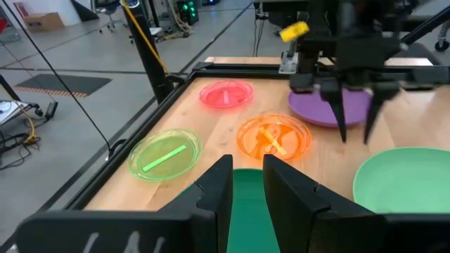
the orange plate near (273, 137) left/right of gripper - right
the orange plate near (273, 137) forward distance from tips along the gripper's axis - 37.0 centimeters
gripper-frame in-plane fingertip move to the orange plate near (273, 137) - right by 9.2 centimeters, then down by 13.3 centimeters
